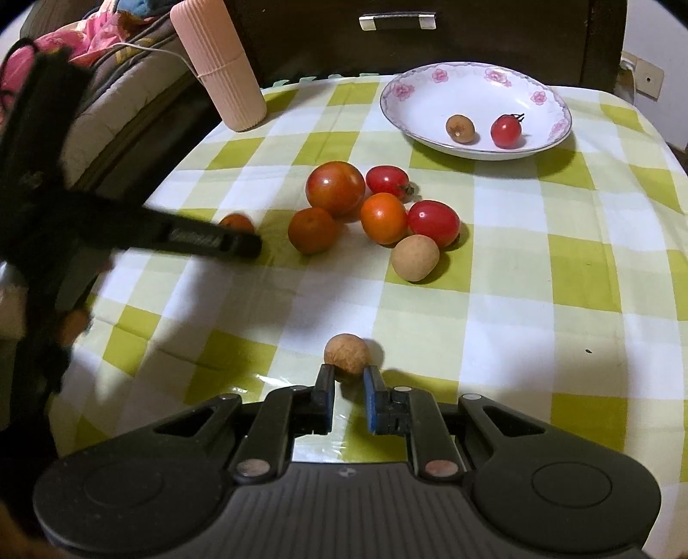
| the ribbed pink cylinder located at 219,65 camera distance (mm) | 254 |
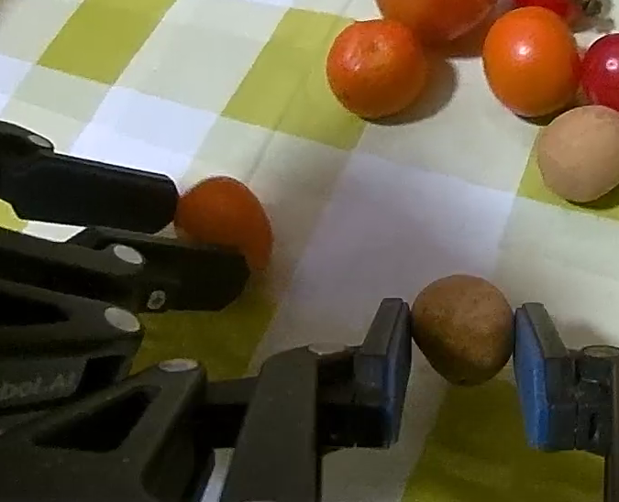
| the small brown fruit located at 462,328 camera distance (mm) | 137 |
